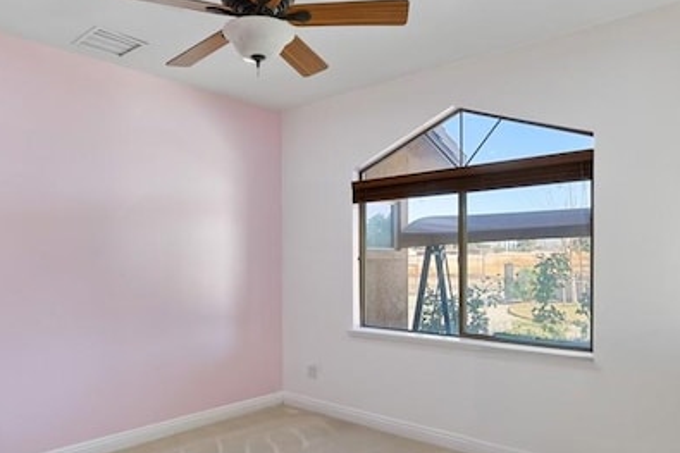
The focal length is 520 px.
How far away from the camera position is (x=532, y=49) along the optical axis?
11.1 ft

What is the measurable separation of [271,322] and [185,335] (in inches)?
34.8

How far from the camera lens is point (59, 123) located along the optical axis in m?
3.20

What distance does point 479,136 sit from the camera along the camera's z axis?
3695mm

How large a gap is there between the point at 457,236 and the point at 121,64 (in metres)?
2.59

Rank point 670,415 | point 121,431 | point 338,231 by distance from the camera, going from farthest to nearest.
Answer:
point 338,231 > point 121,431 > point 670,415

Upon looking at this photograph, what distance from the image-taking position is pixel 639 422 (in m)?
2.87

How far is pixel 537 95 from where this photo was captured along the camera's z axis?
334cm

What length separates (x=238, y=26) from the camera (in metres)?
2.17

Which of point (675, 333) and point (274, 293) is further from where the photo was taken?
point (274, 293)

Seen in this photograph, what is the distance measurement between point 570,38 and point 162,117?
2.69 m

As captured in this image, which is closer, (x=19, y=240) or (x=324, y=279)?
(x=19, y=240)

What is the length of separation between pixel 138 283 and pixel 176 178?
84 cm

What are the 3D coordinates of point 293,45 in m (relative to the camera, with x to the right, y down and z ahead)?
(-0.23, -0.84, 2.52)

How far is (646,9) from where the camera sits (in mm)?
2972

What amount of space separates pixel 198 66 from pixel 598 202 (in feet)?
8.70

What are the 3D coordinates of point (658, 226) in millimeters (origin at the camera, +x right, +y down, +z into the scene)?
(1657, 12, 2900)

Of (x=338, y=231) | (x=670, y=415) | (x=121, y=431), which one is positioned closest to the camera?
(x=670, y=415)

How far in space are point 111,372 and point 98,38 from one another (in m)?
2.12

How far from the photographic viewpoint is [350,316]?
13.6ft

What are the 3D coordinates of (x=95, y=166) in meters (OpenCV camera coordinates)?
(-1.62, -0.39, 3.36)

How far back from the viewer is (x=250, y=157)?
14.6 ft
